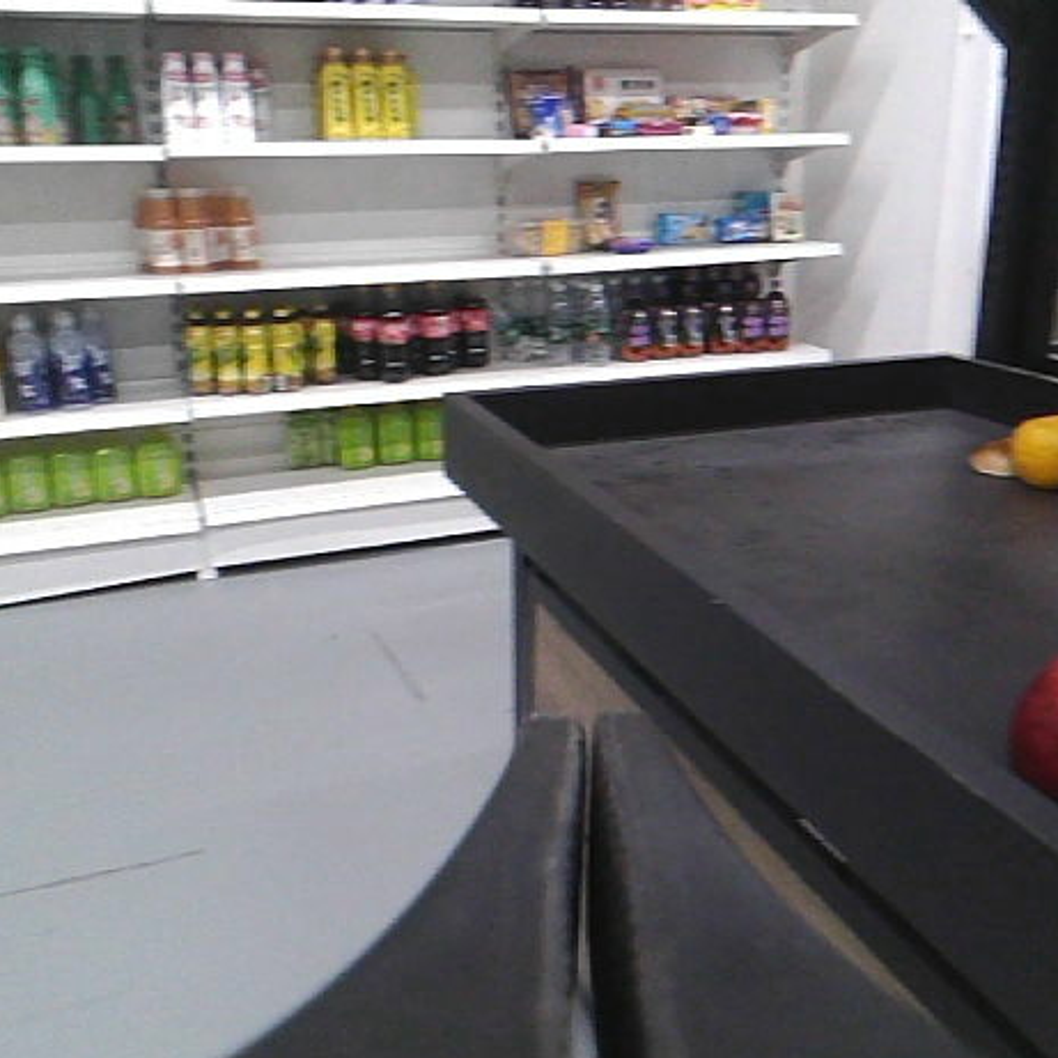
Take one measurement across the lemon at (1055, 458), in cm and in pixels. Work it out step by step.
Real size ≈ 7.3 cm
Endpoints: (1055, 416), (1055, 487)
Size in the image = 487 - 416 = 71 px
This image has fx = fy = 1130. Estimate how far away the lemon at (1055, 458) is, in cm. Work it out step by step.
Distance = focal length · real size / size in the image = 1130 · 7.3 / 71 = 116.2 cm
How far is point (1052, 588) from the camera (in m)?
0.918
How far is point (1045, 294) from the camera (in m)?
1.452
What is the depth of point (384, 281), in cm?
280.4
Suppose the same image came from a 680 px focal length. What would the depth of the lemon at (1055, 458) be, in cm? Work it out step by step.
Distance = focal length · real size / size in the image = 680 · 7.3 / 71 = 69.9 cm
